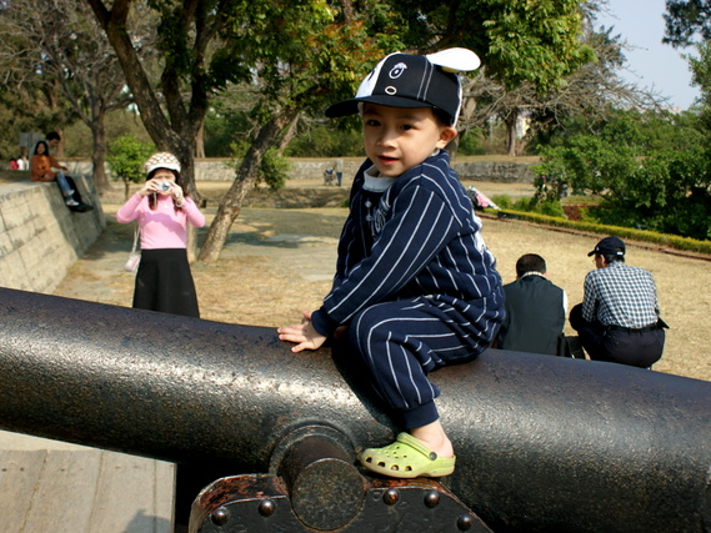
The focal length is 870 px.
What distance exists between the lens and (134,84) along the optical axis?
39.8 feet

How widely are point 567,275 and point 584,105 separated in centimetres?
1570

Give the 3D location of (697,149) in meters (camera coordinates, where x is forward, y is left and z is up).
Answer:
(19.80, -7.73, 2.65)

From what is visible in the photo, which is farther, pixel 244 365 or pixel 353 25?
pixel 353 25

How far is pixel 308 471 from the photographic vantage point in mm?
1604

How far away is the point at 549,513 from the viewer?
1891 mm

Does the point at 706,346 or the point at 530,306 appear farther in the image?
the point at 706,346

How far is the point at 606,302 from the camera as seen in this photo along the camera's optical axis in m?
5.09

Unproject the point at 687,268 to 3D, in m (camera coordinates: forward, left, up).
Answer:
(14.45, -5.48, -0.04)

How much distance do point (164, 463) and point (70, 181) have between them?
34.8 feet

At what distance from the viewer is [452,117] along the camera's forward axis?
1971 mm

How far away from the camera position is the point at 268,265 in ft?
42.8

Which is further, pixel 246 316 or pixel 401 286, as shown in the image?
pixel 246 316

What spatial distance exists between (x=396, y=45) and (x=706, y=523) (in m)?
11.1

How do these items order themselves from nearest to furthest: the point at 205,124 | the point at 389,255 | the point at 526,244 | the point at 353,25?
1. the point at 389,255
2. the point at 353,25
3. the point at 526,244
4. the point at 205,124

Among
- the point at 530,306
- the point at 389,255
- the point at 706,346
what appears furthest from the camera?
the point at 706,346

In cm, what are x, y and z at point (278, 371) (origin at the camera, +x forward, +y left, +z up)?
(185, 16, -22)

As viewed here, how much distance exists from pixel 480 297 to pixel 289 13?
963cm

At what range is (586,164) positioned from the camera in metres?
22.4

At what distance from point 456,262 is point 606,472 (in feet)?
1.81

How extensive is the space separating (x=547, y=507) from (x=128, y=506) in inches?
82.5

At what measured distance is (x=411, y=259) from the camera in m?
1.81

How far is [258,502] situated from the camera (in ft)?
5.24
